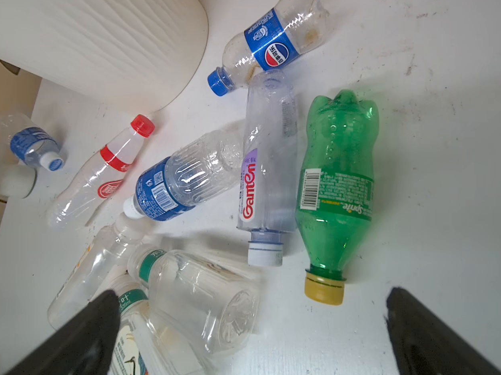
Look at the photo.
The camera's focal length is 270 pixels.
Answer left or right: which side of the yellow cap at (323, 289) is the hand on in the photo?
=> left
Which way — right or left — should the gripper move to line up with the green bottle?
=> right
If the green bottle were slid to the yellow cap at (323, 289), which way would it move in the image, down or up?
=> down
